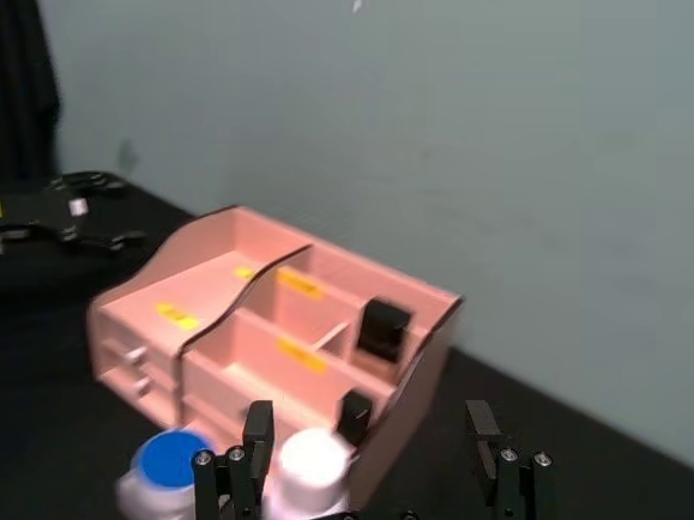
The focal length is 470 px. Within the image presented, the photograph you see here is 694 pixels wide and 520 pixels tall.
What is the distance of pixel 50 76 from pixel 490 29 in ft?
2.925

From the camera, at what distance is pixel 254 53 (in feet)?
2.136

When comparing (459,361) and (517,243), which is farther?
(459,361)

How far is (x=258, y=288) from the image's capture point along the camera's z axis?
0.431m

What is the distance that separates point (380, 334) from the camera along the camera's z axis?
0.369m

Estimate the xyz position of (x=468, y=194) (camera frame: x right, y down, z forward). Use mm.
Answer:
(138, -74, 539)

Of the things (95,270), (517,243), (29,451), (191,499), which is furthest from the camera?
(95,270)

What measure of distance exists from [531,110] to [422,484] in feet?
1.218

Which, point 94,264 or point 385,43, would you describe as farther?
point 94,264

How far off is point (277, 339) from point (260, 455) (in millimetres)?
259

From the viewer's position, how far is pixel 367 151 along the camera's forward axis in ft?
1.959

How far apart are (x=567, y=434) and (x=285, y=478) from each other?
366 mm

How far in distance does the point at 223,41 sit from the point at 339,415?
57.7cm

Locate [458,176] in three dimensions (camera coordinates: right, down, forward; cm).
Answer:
(12.7, -9.5, 53.9)

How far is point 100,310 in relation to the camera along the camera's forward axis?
42.4cm

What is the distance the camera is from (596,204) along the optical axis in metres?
0.466

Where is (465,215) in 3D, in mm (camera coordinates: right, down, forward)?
(138, -52, 548)

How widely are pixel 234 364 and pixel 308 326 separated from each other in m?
0.078

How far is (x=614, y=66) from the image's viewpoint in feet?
1.385

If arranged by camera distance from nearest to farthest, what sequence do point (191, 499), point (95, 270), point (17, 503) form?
1. point (191, 499)
2. point (17, 503)
3. point (95, 270)

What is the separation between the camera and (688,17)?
38.4 centimetres

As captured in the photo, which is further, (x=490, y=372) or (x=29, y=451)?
(x=490, y=372)

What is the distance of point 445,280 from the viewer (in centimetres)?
59.0
